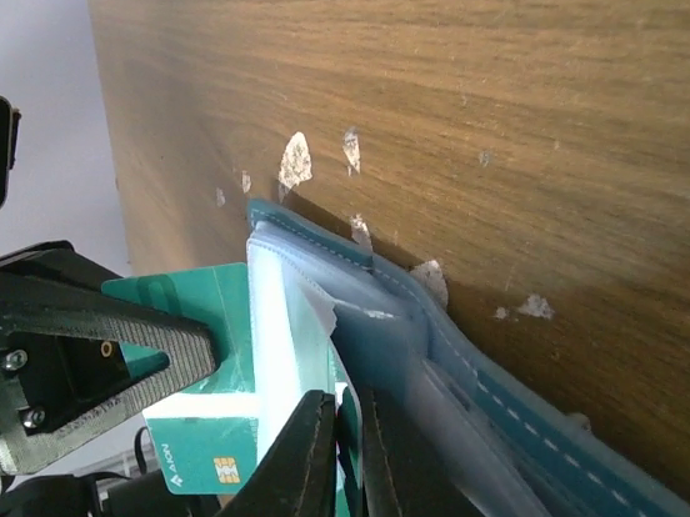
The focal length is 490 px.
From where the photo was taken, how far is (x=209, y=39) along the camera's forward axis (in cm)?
17.4

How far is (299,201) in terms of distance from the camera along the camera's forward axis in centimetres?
13.6

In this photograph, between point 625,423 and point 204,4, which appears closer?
point 625,423

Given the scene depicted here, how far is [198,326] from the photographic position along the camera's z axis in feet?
0.511

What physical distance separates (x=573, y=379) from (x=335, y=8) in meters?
0.085

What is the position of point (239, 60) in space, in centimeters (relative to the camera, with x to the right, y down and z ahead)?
(-3.4, -6.3, 15.4)

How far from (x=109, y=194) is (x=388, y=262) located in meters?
0.526

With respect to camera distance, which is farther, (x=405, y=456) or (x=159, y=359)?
(x=159, y=359)

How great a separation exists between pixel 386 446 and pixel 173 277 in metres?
0.107

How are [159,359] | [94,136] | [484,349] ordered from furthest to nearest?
1. [94,136]
2. [159,359]
3. [484,349]

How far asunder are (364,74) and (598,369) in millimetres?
69

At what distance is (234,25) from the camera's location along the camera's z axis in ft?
0.497

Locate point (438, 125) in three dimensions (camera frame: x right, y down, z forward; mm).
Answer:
(16, -23, 84)

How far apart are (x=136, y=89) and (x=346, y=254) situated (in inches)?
10.10

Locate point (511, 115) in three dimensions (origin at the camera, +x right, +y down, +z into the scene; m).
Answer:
(0.024, -0.021, 0.070)

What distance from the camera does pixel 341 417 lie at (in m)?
0.094

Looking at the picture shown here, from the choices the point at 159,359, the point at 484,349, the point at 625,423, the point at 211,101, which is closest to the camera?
the point at 625,423

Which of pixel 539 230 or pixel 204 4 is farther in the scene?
pixel 204 4

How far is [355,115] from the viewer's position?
104mm

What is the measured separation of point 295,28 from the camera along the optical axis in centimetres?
11.9

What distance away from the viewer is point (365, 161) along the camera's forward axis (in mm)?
105

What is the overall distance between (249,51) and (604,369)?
0.420 ft

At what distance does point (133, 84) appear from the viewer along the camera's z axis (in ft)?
1.040
